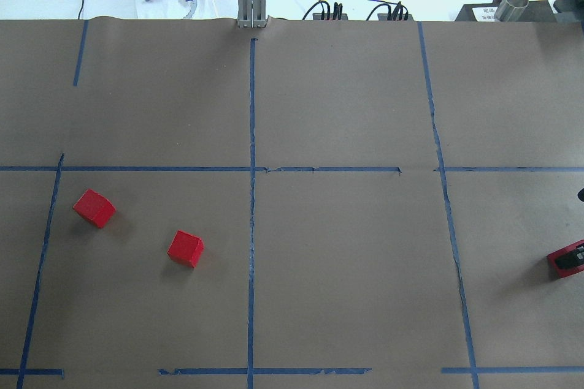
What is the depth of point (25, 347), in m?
0.767
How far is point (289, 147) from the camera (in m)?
0.919
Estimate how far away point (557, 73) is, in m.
0.984
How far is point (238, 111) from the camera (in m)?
0.947
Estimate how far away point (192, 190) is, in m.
0.885
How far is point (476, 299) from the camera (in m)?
0.804
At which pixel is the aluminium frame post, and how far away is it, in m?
(251, 14), 0.991 m
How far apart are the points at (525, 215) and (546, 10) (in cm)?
63.2
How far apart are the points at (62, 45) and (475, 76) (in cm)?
96.6
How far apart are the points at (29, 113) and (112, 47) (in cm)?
24.4
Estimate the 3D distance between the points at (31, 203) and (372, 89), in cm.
77.0
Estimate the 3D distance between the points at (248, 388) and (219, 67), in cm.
69.3
